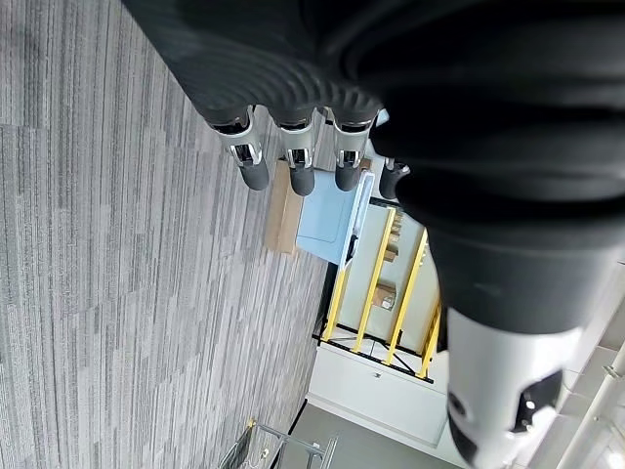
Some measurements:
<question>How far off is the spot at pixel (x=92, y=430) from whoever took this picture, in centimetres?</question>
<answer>78.5 cm</answer>
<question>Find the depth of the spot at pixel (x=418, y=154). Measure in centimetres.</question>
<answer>5.8 cm</answer>
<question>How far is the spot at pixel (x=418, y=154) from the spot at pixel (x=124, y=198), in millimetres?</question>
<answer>776 mm</answer>
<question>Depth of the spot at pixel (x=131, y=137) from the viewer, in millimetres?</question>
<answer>652 mm</answer>
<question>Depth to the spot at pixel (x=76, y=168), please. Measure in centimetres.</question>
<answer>57.5 cm</answer>
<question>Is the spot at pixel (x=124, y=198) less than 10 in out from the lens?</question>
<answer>no</answer>
